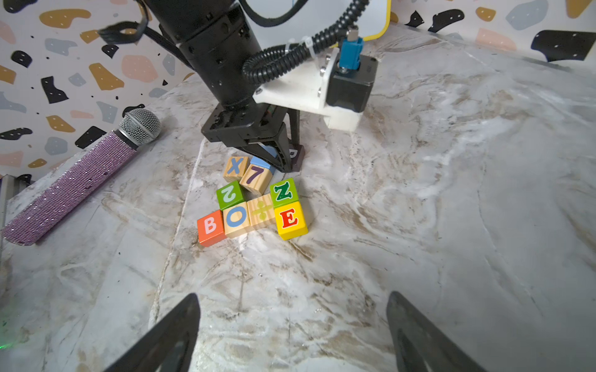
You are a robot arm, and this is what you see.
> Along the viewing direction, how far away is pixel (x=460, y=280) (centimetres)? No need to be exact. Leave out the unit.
17
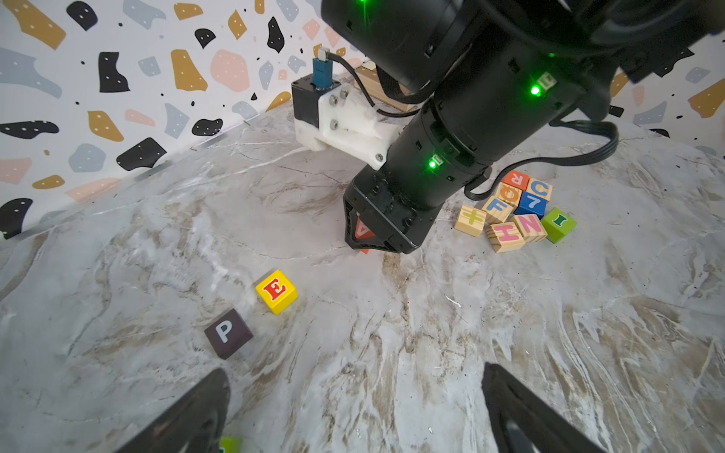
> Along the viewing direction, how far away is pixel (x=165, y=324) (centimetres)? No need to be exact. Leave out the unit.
25
